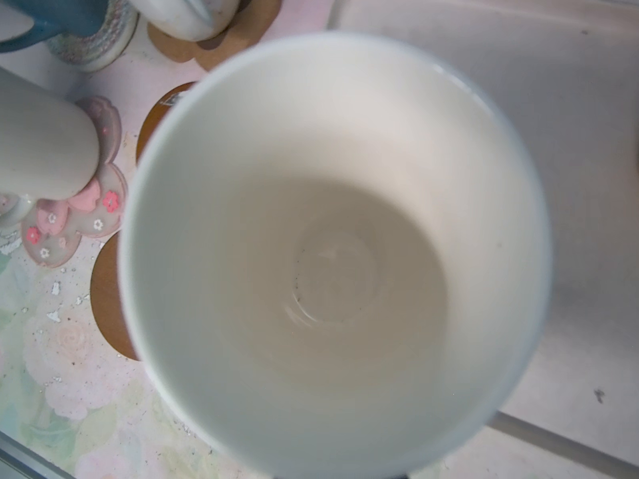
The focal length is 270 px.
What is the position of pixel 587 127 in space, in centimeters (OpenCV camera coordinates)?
(18.0, -7.0, 17.3)

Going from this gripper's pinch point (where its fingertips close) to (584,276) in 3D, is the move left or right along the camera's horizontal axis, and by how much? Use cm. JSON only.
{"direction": "right", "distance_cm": 17.3}

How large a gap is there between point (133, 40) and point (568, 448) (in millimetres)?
459

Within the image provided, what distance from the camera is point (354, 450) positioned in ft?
0.213

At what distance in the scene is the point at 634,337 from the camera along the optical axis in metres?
0.160

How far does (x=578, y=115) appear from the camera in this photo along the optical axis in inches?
6.86

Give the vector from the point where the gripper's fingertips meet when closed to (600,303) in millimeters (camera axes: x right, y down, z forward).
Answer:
(182, -15, 74)

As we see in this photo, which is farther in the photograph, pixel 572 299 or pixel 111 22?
pixel 111 22

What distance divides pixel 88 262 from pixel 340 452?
0.297m

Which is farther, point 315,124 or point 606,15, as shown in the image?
point 606,15

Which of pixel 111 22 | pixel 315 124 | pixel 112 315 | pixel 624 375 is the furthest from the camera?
pixel 111 22

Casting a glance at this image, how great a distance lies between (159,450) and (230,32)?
341mm

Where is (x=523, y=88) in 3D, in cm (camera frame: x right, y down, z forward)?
(14.3, -9.9, 18.3)

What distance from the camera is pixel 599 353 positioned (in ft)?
0.539

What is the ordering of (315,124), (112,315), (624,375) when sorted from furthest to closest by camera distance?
1. (112,315)
2. (624,375)
3. (315,124)

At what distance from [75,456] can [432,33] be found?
1.506ft

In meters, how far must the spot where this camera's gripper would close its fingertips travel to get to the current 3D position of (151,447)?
0.243

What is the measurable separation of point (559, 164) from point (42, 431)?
0.490 meters

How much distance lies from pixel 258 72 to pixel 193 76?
243 mm

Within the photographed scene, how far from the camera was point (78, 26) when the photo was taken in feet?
0.846

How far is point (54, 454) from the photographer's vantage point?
0.263 metres

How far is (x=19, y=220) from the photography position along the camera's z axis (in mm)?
254

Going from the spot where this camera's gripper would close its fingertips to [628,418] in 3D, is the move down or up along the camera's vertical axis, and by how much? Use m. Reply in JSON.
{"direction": "down", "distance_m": 0.055}

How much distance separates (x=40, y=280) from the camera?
276 mm

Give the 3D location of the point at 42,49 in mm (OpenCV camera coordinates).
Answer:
(-267, -172, 286)

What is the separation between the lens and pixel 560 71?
17.9cm

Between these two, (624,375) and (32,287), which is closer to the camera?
(624,375)
